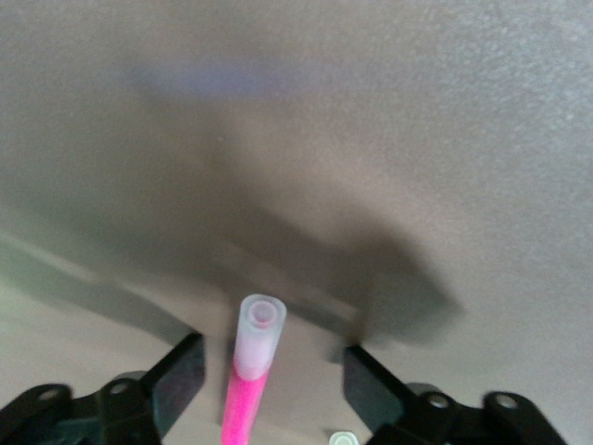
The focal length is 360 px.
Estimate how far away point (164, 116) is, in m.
0.08
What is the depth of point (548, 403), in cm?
14.7
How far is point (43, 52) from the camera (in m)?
0.08
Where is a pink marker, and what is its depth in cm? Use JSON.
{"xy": [249, 380], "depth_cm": 14.2}
